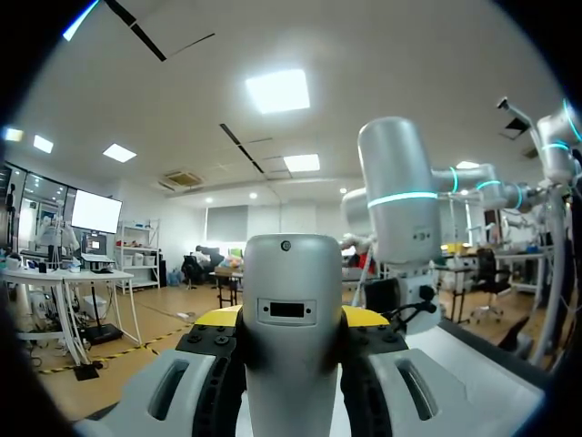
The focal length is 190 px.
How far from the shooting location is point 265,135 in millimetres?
2560

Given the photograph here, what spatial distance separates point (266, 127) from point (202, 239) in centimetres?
459.3

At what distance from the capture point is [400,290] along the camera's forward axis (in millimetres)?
197

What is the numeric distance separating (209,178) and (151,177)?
1457 millimetres

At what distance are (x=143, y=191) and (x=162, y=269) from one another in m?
2.085

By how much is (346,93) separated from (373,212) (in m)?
2.147

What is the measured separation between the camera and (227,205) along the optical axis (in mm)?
5734

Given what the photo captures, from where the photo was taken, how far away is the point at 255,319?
81 mm

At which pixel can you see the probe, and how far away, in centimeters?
[288, 272], 8.1 centimeters

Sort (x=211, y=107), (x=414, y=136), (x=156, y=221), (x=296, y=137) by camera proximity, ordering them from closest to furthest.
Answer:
(x=414, y=136) → (x=211, y=107) → (x=296, y=137) → (x=156, y=221)

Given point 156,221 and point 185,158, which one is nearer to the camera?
point 185,158

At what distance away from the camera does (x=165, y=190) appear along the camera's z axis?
14.147 feet

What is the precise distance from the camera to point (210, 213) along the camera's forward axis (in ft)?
18.965

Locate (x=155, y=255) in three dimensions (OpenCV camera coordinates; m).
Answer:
(-3.563, 0.761, 3.939)

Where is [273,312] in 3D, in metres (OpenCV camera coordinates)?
(-0.010, 0.039, 0.079)

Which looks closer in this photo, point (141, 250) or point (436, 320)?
point (436, 320)

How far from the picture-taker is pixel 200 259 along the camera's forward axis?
5.247 m

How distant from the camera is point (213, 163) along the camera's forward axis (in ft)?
10.694
